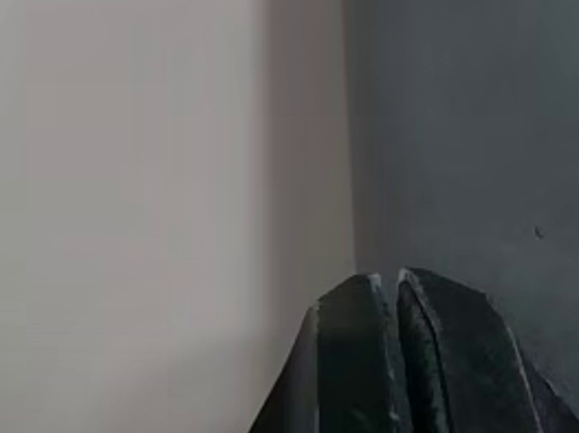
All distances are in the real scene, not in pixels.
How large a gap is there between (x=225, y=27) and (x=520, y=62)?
59 mm

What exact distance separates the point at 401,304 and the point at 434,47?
37mm

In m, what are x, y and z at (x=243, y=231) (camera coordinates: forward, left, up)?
(0.133, 0.007, -0.002)

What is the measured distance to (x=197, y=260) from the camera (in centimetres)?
13.2

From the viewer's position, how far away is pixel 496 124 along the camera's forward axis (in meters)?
0.104

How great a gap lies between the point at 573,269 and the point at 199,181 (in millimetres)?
64

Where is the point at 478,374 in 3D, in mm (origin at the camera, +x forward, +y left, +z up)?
(76, -17, -14)

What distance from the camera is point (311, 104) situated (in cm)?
14.1

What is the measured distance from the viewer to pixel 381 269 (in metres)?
0.106

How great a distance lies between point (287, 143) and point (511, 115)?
0.044 metres

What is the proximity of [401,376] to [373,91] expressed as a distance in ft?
0.156

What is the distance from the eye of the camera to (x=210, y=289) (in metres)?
0.130

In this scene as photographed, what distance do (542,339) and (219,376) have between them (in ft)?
0.165

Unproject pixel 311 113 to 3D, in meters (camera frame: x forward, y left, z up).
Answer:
(0.141, -0.004, 0.017)

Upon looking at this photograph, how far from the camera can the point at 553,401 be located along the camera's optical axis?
7.4cm

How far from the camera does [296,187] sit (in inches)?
5.33

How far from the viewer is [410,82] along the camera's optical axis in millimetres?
111

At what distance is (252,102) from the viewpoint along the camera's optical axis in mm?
142
